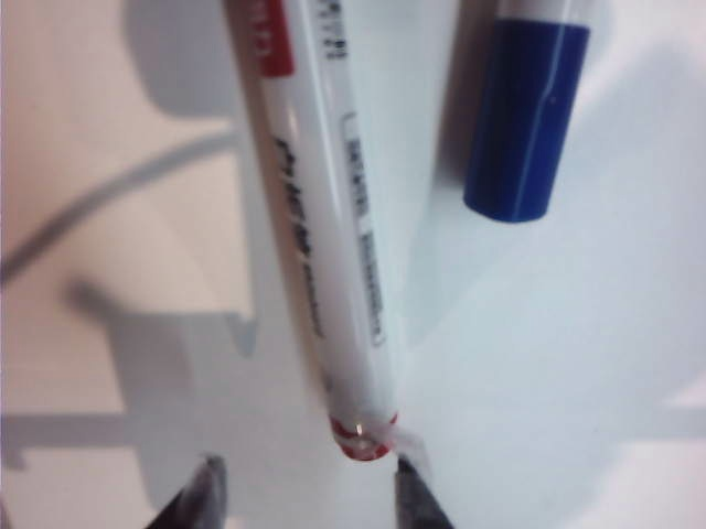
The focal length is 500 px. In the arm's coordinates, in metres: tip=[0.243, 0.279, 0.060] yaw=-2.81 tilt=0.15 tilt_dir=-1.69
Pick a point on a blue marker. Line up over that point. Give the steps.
Blue marker: at (527, 110)
Where the gripper would land: (315, 395)
Gap right in the image ≈ 0.037 m
Gap up in the image ≈ 0.062 m
Image right, in the arm's axes = (cos(yaw), sin(yaw)) = (cos(-2.81), sin(-2.81)) = (-0.946, -0.326)
Image up, in the arm's axes = (-sin(yaw), cos(yaw)) = (0.326, -0.946)
Move = gap right × image right + gap up × image up = 0.037 × (-0.946, -0.326) + 0.062 × (0.326, -0.946) = (-0.015, -0.071) m
Goal = tip + move = (0.243, 0.279) + (-0.015, -0.071) = (0.228, 0.208) m
Length of the move = √((-0.015)² + (-0.071)²) = 0.073 m
Lined up to begin with (within 0.02 m)? 0.073 ≥ 0.02, so no
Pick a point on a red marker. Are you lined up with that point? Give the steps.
Red marker: at (324, 219)
Where the gripper would land: (315, 395)
Gap right in the image ≈ 0.003 m
Gap up in the image ≈ 0.043 m
Image right, in the arm's axes = (cos(yaw), sin(yaw)) = (cos(-2.81), sin(-2.81)) = (-0.946, -0.326)
Image up, in the arm's axes = (-sin(yaw), cos(yaw)) = (0.326, -0.946)
Move = gap right × image right + gap up × image up = 0.003 × (-0.946, -0.326) + 0.043 × (0.326, -0.946) = (0.011, -0.042) m
Goal = tip + move = (0.243, 0.279) + (0.011, -0.042) = (0.254, 0.237) m
Length of the move = √(0.011² + (-0.042)²) = 0.043 m
Lined up (within 0.02 m)? 0.043 ≥ 0.02, so no
